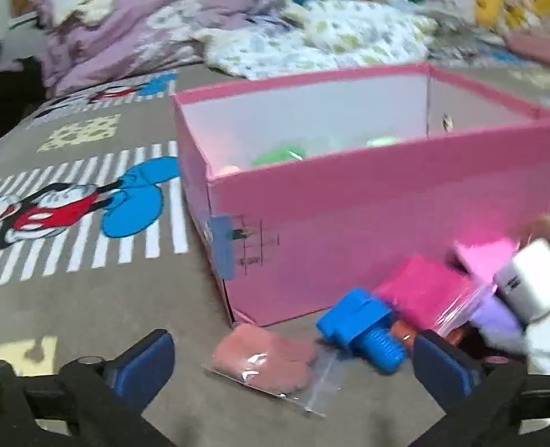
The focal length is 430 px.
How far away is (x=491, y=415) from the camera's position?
0.223ft

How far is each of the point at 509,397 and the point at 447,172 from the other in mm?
201

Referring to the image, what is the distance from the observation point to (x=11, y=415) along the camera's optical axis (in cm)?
6.6

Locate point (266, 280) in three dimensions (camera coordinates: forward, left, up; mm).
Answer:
(251, 5, -34)

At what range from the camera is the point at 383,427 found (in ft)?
0.638

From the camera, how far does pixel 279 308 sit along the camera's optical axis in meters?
0.264

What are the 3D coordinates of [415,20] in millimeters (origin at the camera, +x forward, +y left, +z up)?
(917, -334, 494)

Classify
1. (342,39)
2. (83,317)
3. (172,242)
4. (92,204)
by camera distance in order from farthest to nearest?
(342,39) > (92,204) > (172,242) > (83,317)

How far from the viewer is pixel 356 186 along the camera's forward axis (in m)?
0.237

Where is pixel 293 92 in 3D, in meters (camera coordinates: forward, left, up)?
(0.408, -0.018, 0.129)

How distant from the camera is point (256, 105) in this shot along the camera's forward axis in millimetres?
403

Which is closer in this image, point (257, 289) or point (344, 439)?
point (344, 439)

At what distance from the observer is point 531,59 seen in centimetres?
105.6

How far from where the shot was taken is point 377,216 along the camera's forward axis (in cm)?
25.2

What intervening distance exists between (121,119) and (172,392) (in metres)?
0.627

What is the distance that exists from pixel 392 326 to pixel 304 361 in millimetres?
57

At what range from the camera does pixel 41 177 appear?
0.529 metres

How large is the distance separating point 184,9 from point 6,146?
0.658 meters

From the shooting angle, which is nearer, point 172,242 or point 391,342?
point 391,342

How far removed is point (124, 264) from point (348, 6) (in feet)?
3.159

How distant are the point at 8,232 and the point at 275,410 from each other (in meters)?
0.349

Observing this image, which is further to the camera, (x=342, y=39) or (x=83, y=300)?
(x=342, y=39)

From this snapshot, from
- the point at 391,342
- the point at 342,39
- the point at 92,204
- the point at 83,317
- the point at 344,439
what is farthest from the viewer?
the point at 342,39
